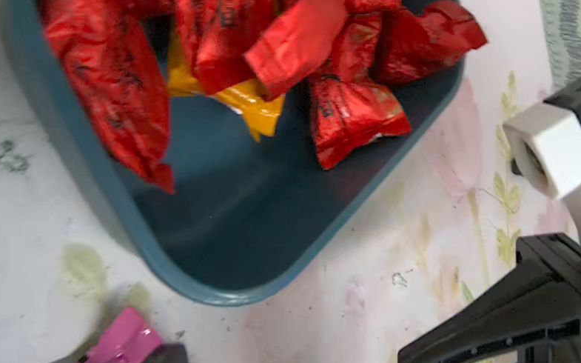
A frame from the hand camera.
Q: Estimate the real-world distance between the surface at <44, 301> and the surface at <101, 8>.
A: approx. 0.113 meters
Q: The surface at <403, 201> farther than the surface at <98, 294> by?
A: approx. 0.134 meters
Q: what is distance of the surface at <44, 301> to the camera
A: approx. 0.224 meters
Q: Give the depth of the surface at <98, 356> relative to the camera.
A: approx. 0.230 meters
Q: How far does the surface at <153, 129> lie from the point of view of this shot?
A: approx. 0.205 meters
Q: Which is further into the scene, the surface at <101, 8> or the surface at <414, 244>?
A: the surface at <414, 244>
